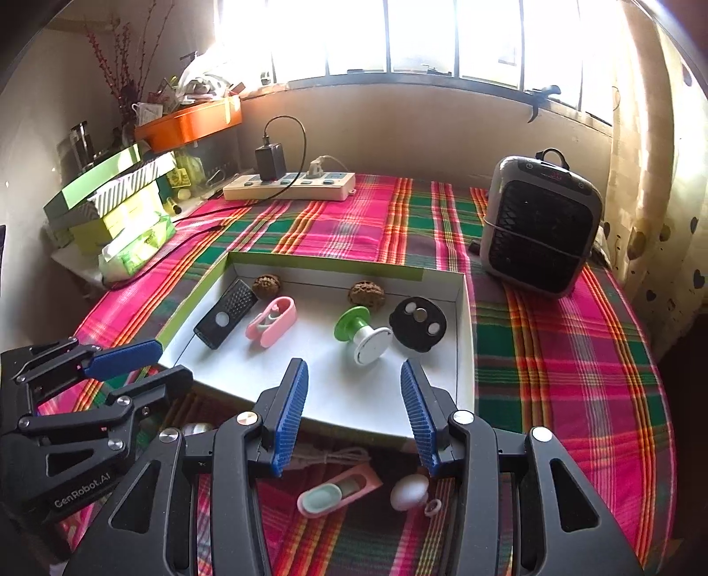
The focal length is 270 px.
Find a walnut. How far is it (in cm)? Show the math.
Position in the image: (370, 294)
Opposite edges: (350, 289), (384, 301)
Span in pixels = √((384 − 350)² + (301 − 289)²) = 36 px
True span ≈ 3.1 cm
Distance from the camera = focal length × true span ÷ span in pixels = 270 × 3.1 ÷ 36 = 23.2 cm
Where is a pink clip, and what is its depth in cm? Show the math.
Position in the image: (278, 317)
Opposite edges: (263, 311), (284, 332)
Span in pixels = √((284 − 263)² + (332 − 311)²) = 30 px
True span ≈ 2.6 cm
Distance from the camera = focal length × true span ÷ span in pixels = 270 × 2.6 ÷ 30 = 23.4 cm
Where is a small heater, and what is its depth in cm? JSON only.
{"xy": [544, 212], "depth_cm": 19.1}
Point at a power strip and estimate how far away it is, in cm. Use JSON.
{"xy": [335, 184], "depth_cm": 41.1}
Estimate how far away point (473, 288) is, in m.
0.258
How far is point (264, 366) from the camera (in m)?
0.205
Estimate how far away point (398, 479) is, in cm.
14.1
